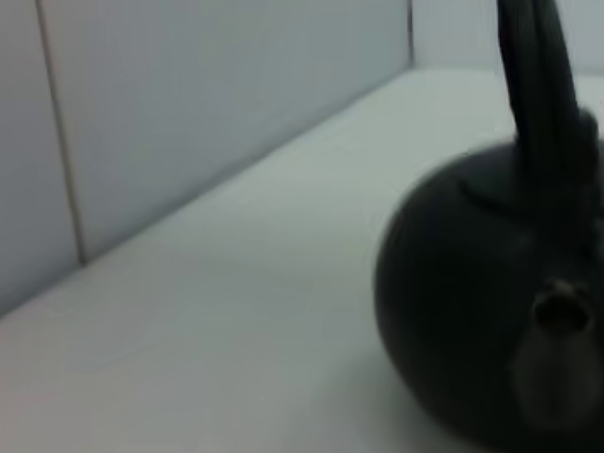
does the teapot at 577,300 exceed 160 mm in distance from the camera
Yes
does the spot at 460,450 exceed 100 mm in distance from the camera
Yes
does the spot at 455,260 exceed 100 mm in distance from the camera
Yes
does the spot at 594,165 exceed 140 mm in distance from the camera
Yes
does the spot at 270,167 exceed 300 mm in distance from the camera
Yes
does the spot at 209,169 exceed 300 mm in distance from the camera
Yes
